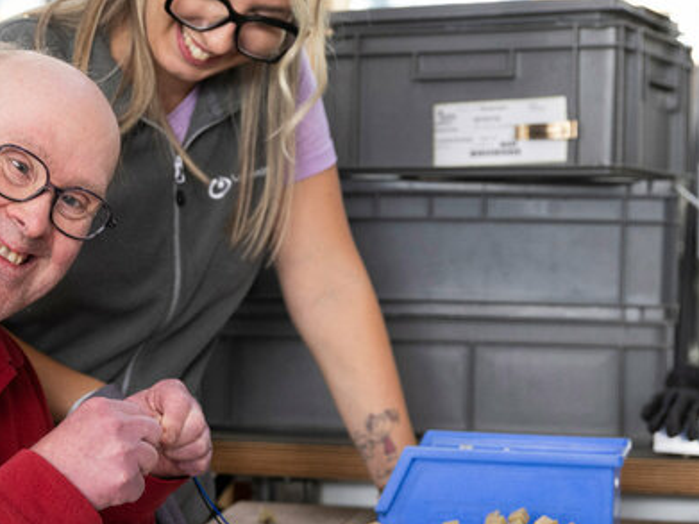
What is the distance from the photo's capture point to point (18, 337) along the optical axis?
162cm

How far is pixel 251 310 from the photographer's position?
6.86 feet

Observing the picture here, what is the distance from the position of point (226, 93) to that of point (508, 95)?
52cm

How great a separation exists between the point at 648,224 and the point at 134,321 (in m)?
0.78

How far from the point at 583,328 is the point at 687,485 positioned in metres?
0.27

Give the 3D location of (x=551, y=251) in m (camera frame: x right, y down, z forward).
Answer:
(0.29, -0.02, 2.05)

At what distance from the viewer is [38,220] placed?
1114 millimetres

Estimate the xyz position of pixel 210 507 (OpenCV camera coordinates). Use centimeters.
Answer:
(-16, 27, 158)

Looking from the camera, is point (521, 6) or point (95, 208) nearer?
point (95, 208)

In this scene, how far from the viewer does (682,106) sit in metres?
2.19

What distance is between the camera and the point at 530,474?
141 cm

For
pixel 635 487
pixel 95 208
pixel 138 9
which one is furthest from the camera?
pixel 635 487

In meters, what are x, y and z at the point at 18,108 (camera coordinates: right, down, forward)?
(-0.27, -0.12, 1.13)

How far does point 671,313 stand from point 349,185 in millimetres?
496

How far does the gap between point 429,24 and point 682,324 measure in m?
0.67

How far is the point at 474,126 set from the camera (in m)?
2.04

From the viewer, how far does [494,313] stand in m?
2.05

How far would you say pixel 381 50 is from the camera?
82.6 inches

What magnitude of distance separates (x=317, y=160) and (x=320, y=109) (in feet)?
0.28

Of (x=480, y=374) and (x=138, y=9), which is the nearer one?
(x=138, y=9)

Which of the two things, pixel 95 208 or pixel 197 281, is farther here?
pixel 197 281

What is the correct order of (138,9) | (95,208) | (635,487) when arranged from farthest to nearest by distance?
(635,487)
(138,9)
(95,208)

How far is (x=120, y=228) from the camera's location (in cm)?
162
